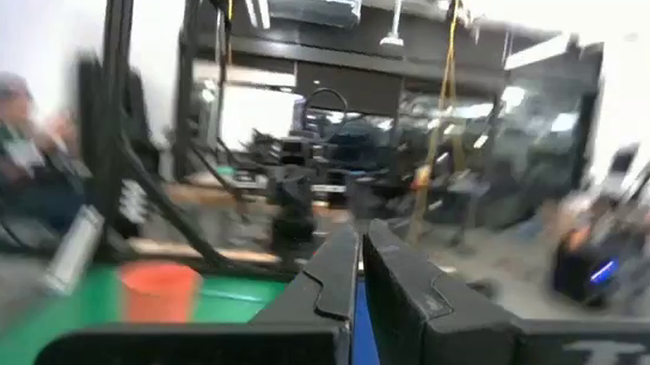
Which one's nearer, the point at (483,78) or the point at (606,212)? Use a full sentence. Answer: Measured from the camera, the closer of the point at (483,78) and the point at (606,212) is the point at (606,212).
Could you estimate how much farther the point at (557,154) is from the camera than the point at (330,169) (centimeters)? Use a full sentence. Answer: With the point at (330,169) set to zero depth, the point at (557,154) sits at 366 cm.
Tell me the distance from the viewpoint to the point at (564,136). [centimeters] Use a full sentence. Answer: The distance from the camera to the point at (564,136) is 427 cm.
